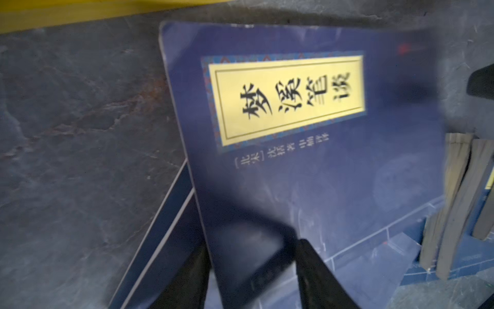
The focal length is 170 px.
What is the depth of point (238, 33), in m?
0.073
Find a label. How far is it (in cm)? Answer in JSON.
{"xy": [271, 97], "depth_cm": 8.2}
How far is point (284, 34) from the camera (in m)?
0.081
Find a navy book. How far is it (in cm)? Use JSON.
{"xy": [307, 108], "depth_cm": 9.1}
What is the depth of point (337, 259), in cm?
11.0
